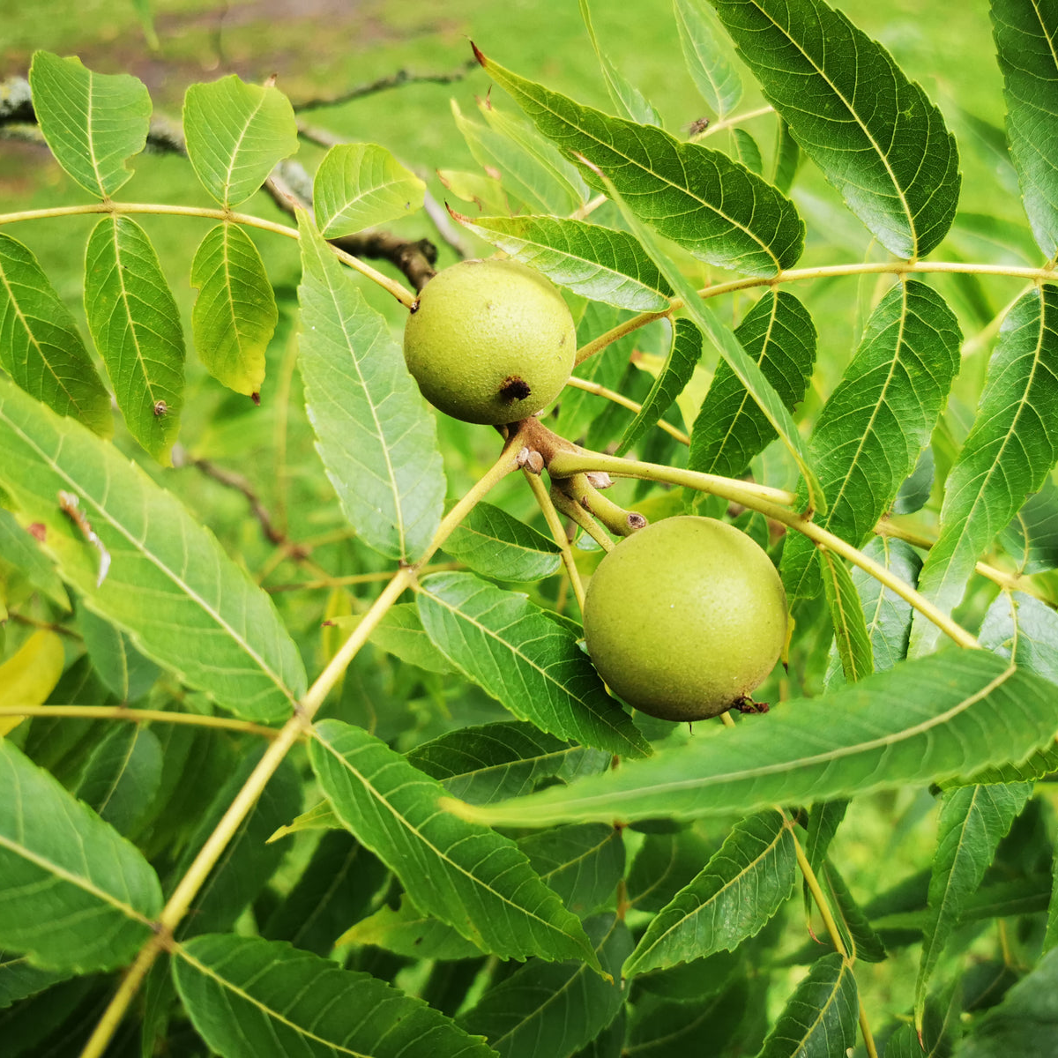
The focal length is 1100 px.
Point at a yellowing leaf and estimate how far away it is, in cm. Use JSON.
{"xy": [17, 681], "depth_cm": 31.9}
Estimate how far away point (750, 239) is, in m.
0.246
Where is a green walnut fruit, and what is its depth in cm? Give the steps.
Pixel: (686, 618)
Endpoints: (609, 684), (763, 552)
Span in the image = √((763 − 609)² + (684 − 552)²) = 203 px
Actual span ≈ 4.1 cm
Depth = focal length × actual span / span in the image = 1100 × 4.1 / 203 = 22.2 cm
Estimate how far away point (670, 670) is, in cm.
21.8
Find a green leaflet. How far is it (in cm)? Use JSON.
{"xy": [823, 748], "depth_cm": 17.4}
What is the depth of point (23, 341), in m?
0.274
